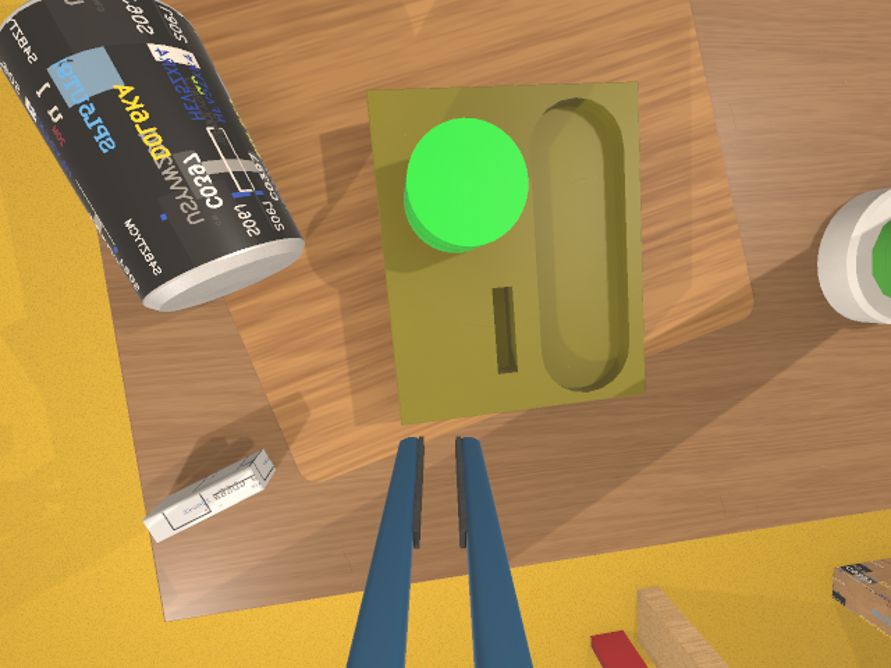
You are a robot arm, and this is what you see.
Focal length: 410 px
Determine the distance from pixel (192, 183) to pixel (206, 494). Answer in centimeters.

roughly 15.8 centimetres

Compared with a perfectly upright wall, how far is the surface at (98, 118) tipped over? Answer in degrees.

roughly 85°

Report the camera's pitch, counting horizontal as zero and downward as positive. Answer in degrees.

roughly 80°

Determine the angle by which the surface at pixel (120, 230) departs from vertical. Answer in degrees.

roughly 60°

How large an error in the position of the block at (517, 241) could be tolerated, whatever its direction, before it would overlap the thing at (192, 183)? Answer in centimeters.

roughly 3.7 centimetres

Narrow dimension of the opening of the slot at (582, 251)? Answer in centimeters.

roughly 5.0 centimetres

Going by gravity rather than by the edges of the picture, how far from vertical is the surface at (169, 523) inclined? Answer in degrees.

roughly 90°

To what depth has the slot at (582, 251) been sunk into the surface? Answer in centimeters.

roughly 1.0 centimetres

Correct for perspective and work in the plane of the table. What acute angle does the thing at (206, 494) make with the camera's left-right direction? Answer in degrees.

roughly 25°

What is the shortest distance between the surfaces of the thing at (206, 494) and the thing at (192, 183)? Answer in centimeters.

roughly 8.9 centimetres

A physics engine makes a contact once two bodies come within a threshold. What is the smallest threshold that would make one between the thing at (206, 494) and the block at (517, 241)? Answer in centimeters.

roughly 8.3 centimetres

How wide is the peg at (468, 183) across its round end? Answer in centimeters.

roughly 5.0 centimetres

